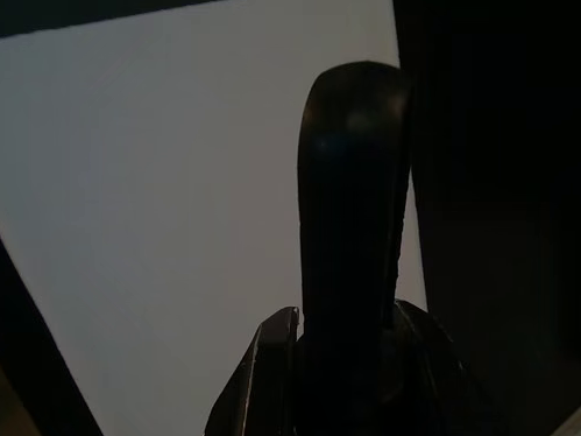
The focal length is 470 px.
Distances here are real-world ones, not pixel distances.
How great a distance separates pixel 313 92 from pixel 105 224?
0.789ft

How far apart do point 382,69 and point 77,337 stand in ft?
0.926

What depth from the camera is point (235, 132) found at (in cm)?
31.1

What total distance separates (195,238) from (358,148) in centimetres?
26.4

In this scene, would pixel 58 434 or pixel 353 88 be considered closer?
pixel 353 88

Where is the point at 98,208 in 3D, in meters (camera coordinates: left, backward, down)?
(0.113, -0.277, -0.006)

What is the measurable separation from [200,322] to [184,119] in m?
0.143

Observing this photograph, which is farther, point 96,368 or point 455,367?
point 96,368

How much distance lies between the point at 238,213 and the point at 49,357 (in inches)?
5.81

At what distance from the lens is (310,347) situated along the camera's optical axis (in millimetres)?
78

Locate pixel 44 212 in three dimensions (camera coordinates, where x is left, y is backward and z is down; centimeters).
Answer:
(13.6, -26.2, -0.3)

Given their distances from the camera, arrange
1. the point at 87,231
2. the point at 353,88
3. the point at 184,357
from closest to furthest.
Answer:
the point at 353,88, the point at 87,231, the point at 184,357

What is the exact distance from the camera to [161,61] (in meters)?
0.271

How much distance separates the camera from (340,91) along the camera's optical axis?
6.8cm

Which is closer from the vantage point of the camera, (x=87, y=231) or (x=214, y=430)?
(x=214, y=430)

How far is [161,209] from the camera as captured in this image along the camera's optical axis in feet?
0.981

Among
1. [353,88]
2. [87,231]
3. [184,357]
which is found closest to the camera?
[353,88]

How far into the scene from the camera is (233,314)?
34.9 centimetres

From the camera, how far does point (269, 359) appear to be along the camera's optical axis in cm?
7.8

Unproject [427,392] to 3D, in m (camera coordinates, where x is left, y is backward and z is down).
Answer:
(-0.022, -0.073, 0.027)

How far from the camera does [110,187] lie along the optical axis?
10.93 inches

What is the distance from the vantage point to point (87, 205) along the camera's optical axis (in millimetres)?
274

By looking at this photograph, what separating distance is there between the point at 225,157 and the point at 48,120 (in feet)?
0.347
